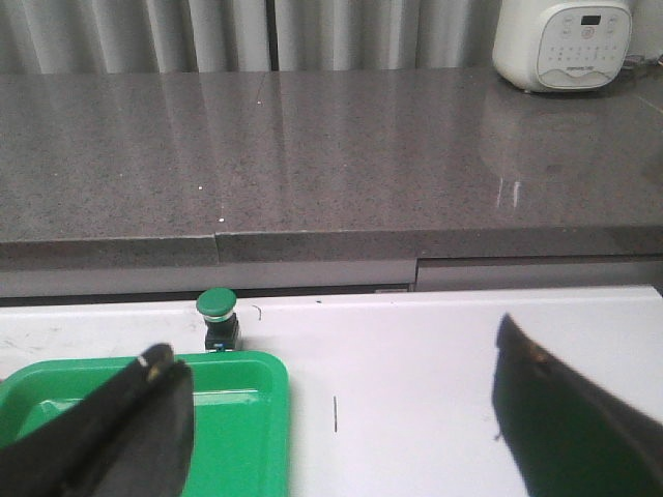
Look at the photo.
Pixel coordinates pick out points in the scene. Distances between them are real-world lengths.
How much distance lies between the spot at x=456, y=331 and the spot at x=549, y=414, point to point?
about 482 mm
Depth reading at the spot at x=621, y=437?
about 73 mm
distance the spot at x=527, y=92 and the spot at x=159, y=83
about 703 mm
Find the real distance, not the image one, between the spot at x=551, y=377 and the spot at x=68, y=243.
about 561 mm
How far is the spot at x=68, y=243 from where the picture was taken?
about 553 mm
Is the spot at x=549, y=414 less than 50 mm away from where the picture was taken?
no
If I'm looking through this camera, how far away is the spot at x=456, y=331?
about 554 mm
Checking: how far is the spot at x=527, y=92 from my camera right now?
about 933 mm
